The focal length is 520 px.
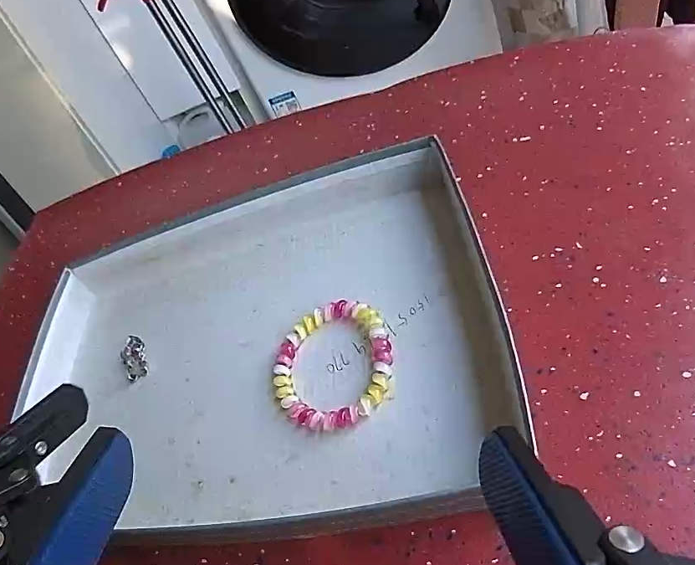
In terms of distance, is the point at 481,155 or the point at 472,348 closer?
the point at 472,348

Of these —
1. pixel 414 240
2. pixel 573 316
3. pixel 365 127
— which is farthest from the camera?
pixel 365 127

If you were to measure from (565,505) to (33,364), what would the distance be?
33.5cm

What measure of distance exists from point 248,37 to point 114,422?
1021mm

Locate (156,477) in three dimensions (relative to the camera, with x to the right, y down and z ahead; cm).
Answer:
(-10.1, 10.5, 24.9)

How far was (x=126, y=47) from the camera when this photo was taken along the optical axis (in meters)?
1.062

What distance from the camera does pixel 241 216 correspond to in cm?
33.6

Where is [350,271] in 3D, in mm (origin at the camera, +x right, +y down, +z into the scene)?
(2, -6, 298)

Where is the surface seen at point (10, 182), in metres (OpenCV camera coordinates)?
(-0.749, -0.234, 0.959)

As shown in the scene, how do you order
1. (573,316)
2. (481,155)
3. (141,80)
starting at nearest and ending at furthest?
(573,316)
(481,155)
(141,80)

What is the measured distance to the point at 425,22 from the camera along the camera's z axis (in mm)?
1049

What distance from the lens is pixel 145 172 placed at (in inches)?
19.31

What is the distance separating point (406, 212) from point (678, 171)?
17.9 cm

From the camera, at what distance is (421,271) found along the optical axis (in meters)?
0.280

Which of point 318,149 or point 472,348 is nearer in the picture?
point 472,348

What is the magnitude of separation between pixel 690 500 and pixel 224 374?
0.798 feet

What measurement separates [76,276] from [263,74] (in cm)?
93.0

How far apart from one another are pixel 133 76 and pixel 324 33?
1.585 ft

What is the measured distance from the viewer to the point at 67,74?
86.3 cm

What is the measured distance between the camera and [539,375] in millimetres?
224

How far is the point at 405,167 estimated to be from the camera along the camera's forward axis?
0.317 m

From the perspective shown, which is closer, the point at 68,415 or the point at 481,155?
the point at 68,415

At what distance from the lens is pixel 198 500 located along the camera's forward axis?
0.233 meters
